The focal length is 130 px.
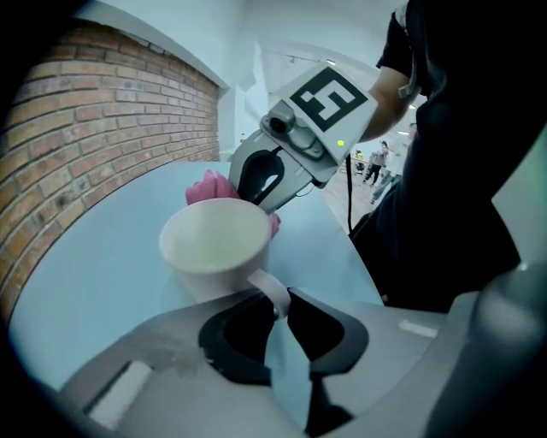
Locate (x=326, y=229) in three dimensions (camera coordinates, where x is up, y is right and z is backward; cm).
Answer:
(-1.5, 10.1, -25.3)

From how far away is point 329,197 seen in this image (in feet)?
7.535

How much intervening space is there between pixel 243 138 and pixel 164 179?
96.8 centimetres

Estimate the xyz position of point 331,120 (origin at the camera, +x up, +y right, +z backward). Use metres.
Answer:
(0.084, 0.045, -0.085)

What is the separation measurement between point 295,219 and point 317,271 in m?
0.125

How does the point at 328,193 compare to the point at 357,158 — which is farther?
the point at 357,158

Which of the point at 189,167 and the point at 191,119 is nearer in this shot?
the point at 189,167

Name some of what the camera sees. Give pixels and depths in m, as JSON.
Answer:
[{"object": "handle", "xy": [272, 289], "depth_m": 0.084}]

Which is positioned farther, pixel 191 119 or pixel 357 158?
pixel 357 158

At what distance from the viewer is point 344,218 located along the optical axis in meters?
1.769

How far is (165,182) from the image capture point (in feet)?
1.204

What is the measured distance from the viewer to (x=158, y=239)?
7.03 inches

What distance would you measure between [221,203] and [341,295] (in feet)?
0.596

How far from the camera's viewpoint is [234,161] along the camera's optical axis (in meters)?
0.144

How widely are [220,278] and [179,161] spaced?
3.142 feet

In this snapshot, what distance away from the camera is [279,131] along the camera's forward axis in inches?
4.46

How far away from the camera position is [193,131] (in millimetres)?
759

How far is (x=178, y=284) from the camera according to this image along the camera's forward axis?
131 millimetres
